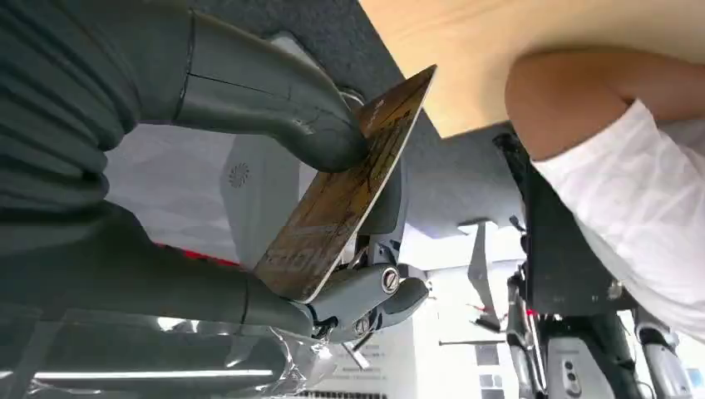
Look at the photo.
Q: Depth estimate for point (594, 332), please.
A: About 1.51 m.
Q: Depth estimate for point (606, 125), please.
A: About 0.35 m.
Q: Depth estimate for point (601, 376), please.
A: About 1.42 m.
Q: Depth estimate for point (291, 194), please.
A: About 1.27 m.
